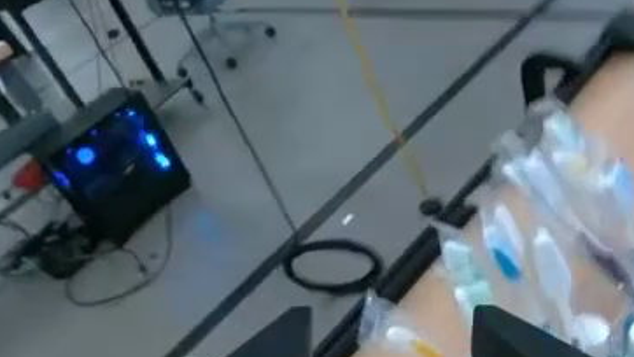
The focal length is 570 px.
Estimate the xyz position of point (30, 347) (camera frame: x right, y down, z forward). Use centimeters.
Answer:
(-103.8, 61.4, 204.1)

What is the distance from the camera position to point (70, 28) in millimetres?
3139

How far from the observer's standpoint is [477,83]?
7.866ft

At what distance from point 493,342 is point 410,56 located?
2824 mm

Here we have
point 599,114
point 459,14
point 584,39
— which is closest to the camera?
point 599,114

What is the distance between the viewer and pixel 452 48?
272.9 centimetres

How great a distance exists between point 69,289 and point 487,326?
2.424 meters

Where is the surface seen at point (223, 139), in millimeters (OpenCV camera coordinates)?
(-453, -187, 2812)

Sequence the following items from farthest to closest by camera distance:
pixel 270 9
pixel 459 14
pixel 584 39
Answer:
pixel 270 9
pixel 459 14
pixel 584 39

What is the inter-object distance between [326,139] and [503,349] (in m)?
2.385

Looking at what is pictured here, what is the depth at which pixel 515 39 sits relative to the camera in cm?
257.5

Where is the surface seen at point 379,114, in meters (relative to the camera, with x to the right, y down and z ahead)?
(0.270, -0.271, 2.467)

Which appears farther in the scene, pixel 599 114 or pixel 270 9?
pixel 270 9

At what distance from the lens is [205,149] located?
2796mm

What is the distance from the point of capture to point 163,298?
1994 millimetres

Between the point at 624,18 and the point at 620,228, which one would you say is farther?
the point at 624,18

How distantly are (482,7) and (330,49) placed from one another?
0.835 m

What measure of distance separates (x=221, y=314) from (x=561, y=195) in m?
1.624

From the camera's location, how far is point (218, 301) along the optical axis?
1.869 m

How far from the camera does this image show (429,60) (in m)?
2.711

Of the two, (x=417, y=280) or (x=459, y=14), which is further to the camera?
(x=459, y=14)

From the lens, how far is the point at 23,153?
2.302 meters

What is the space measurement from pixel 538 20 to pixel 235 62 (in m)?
1.780
